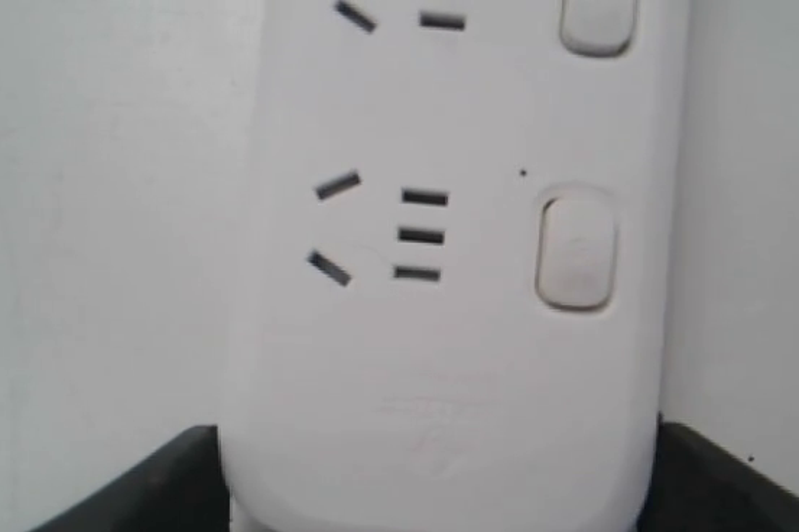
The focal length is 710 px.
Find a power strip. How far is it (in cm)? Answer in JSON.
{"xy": [450, 362], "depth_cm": 11.0}
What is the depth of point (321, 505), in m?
0.108
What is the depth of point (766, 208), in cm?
14.6
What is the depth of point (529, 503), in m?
0.108
